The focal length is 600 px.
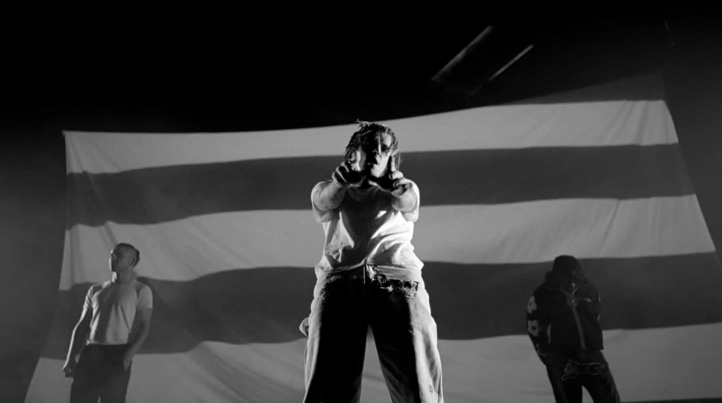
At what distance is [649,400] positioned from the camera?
2840 millimetres

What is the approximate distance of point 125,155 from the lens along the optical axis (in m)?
3.42

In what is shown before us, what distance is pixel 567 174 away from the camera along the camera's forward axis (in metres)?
3.26

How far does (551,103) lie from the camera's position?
339 centimetres

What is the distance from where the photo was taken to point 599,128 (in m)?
3.31

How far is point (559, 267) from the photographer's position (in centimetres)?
309

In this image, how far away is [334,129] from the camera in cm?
347

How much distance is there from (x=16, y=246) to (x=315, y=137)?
5.77 feet

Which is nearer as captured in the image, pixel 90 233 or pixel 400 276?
pixel 400 276

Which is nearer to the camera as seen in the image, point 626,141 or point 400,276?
point 400,276

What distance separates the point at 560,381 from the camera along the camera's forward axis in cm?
285

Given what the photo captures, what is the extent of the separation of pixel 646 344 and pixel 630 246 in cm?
49

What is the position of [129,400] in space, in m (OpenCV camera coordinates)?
(-1.17, 1.01, 3.01)

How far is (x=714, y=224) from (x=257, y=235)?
7.89 ft

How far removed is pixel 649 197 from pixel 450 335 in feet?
4.18

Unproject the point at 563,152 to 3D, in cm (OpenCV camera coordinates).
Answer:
(112, -27, 330)

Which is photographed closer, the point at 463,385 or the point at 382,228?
the point at 382,228

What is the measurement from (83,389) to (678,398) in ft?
9.52

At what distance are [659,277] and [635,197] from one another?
429mm

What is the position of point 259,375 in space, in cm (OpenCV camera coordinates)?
(-52, 89, 306)

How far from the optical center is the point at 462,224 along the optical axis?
10.7 ft
